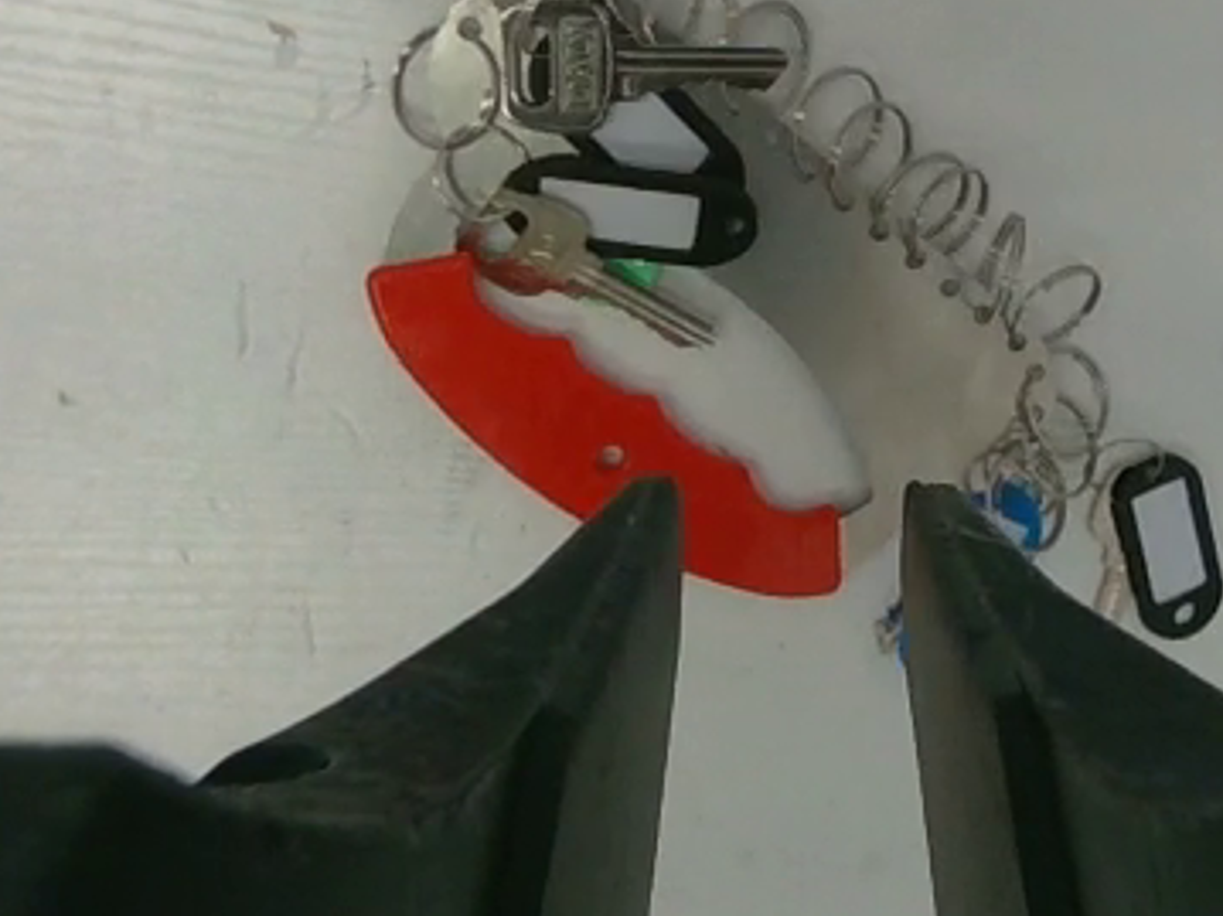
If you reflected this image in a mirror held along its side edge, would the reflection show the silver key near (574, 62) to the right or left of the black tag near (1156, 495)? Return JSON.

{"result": "right"}

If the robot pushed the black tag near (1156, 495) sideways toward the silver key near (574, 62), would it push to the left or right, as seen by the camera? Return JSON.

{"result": "left"}

